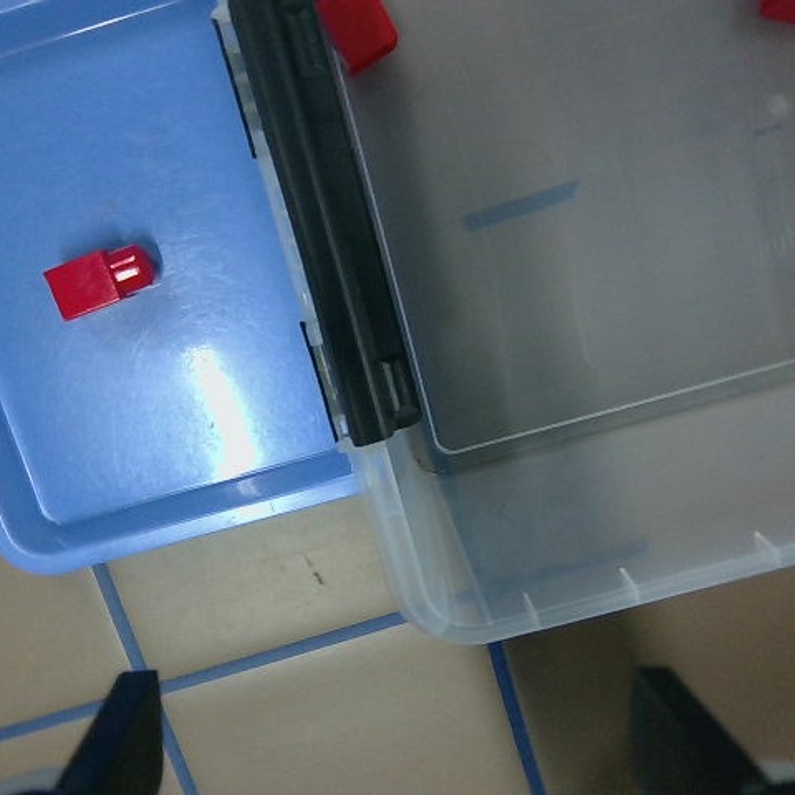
> For a straight-on approach to the red block at pixel (363, 33), what lateral and vertical repositioning does the gripper need first?
0 mm left, 228 mm up
> Along the viewing direction, how far away is the red block at pixel (363, 33)?
Around 414 mm
